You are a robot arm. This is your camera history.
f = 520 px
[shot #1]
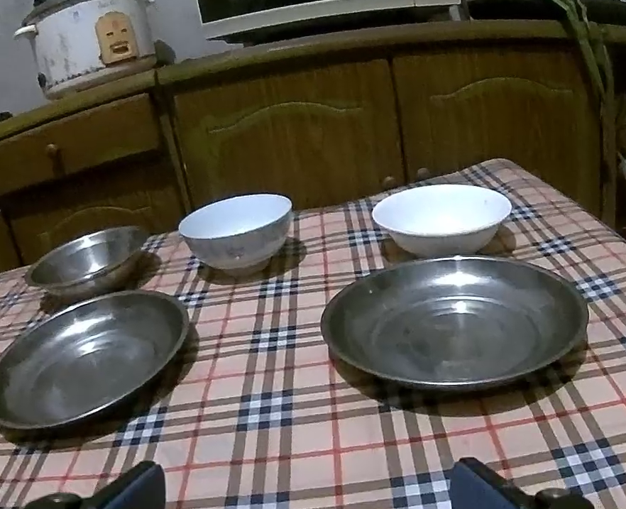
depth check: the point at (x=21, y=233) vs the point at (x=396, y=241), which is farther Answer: the point at (x=21, y=233)
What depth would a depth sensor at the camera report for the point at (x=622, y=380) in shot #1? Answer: approximately 32.1 centimeters
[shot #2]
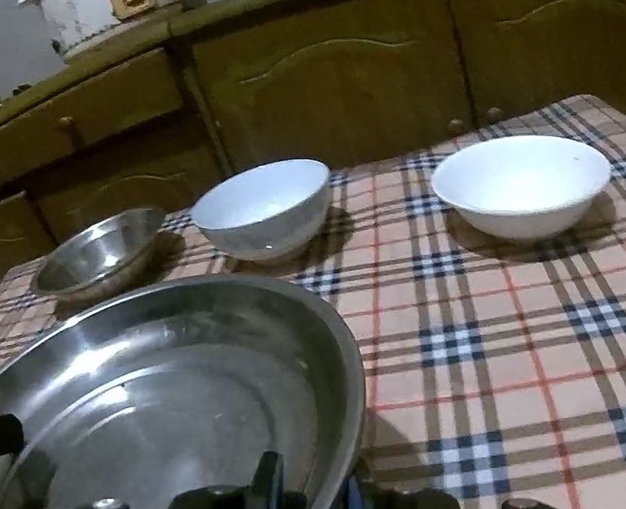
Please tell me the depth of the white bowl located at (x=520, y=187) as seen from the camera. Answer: approximately 44.6 centimeters
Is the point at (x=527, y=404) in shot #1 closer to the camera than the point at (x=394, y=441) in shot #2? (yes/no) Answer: no
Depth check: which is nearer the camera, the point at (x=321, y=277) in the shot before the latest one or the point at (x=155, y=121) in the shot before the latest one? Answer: the point at (x=321, y=277) in the shot before the latest one
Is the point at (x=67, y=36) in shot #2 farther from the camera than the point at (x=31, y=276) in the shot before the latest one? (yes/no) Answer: yes
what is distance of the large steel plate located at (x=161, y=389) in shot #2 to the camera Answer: approximately 21.1 centimeters
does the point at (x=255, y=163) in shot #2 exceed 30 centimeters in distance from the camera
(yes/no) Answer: yes
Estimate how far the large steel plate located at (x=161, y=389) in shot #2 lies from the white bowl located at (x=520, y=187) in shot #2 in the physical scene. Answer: approximately 36.2 centimeters
